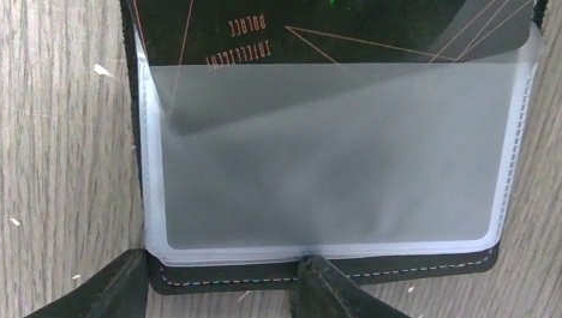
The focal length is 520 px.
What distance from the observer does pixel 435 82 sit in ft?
0.413

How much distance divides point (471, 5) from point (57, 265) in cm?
12.5

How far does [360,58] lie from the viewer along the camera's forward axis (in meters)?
0.121

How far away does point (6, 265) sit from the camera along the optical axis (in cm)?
13.9

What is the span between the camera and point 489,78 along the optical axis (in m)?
0.128

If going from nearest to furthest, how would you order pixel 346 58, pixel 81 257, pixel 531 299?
pixel 346 58 < pixel 81 257 < pixel 531 299

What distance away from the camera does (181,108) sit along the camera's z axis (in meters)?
0.118

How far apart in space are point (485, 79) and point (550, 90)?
3.2cm

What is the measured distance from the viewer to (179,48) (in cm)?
11.3

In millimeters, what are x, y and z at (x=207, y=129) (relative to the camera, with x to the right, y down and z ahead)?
(-17, -7, 121)

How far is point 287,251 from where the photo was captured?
0.444 ft

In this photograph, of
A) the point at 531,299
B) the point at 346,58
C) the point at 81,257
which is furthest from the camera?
the point at 531,299

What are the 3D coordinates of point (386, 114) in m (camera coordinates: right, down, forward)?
(0.024, -0.010, 0.126)

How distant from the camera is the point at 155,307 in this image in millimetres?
151

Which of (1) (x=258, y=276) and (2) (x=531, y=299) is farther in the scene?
(2) (x=531, y=299)

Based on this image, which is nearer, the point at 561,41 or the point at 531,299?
the point at 561,41

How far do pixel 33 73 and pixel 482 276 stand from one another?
0.143 meters

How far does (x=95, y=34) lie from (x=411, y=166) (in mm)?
83

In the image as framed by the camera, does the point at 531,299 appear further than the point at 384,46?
Yes

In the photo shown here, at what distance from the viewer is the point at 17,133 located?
0.421ft

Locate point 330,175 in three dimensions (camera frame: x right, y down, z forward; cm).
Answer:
(1.2, 0.4, 12.9)

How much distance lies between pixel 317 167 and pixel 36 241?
81mm

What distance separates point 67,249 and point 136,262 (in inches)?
1.09
